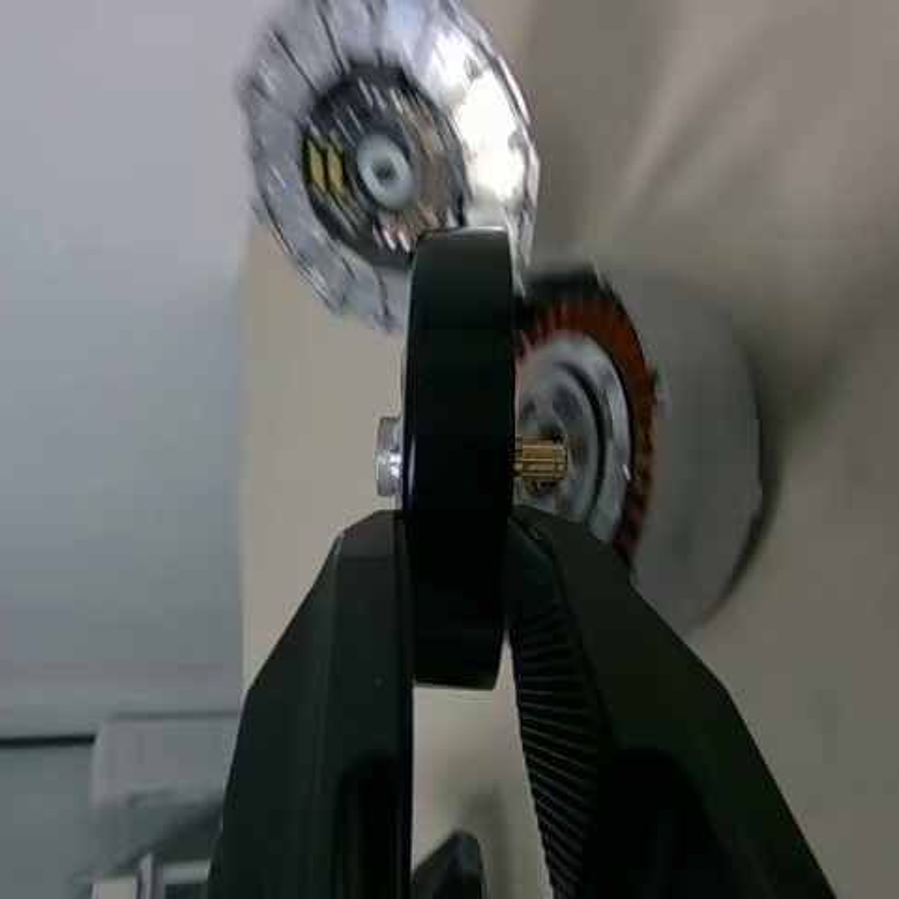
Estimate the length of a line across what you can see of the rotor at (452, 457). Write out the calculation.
True size ≈ 1.3 cm
Endpoints: (403, 457), (513, 459)
Size in the image = sqrt((513 - 403)^2 + (459 - 457)^2) = 110 px
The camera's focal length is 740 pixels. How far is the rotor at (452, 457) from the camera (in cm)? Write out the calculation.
Distance from the camera = focal length * true size / size in the image = 740 * 1.3 / 110 = 8.7 cm
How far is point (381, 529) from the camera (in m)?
0.089
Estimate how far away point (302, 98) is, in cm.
19.2
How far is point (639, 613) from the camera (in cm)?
7.2
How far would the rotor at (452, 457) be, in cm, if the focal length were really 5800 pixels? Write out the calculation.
Distance from the camera = focal length * true size / size in the image = 5800 * 1.3 / 110 = 68.5 cm
